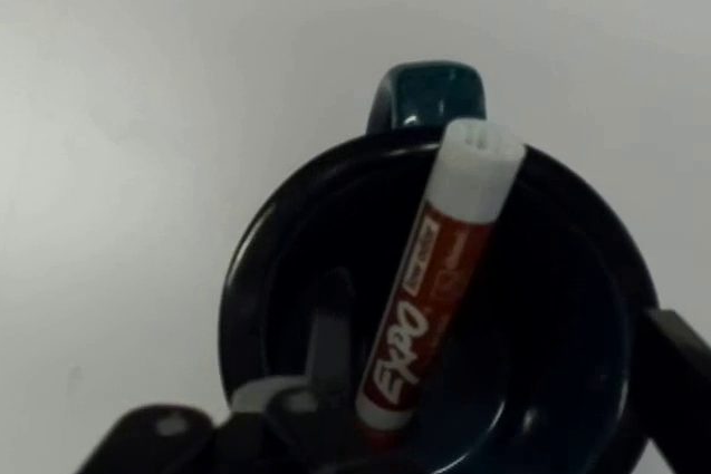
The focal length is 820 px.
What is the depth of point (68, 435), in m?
0.263
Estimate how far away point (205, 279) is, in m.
0.277
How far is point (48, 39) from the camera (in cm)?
28.8
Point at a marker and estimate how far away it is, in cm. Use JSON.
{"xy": [423, 287], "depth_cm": 20.1}
